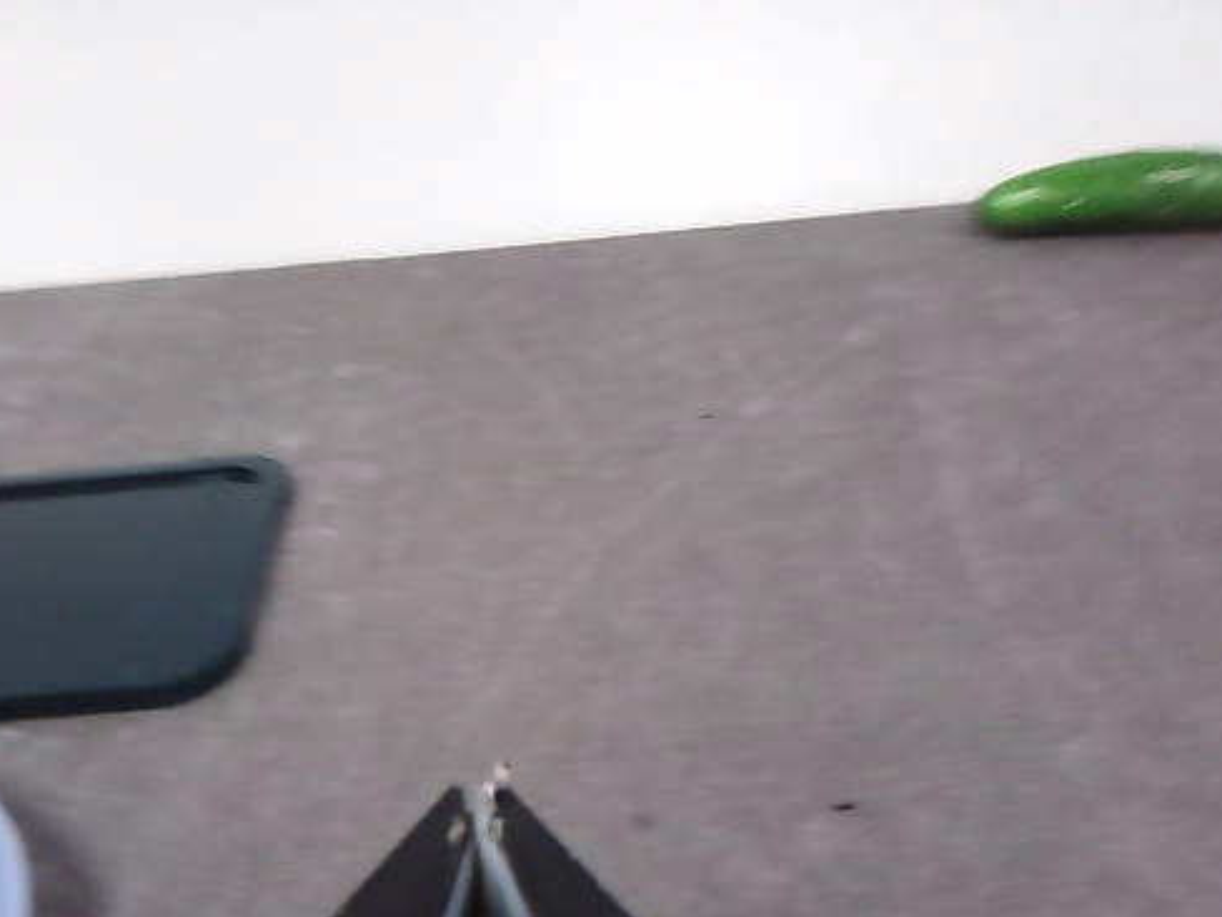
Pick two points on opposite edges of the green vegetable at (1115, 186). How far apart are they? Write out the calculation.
Real span: about 4.4 cm
Opposite edges: (1114, 153), (1117, 234)
Apparent span = sqrt((1117 - 1114)^2 + (234 - 153)^2) = 81 px
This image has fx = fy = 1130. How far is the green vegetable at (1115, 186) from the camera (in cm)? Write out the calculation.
Distance from the camera = focal length * real span / apparent span = 1130 * 4.4 / 81 = 61.4 cm
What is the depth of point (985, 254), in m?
0.646
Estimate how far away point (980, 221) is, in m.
0.695
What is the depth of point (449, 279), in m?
0.694
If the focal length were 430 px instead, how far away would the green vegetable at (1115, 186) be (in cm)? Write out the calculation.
Distance from the camera = focal length * real span / apparent span = 430 * 4.4 / 81 = 23.4 cm
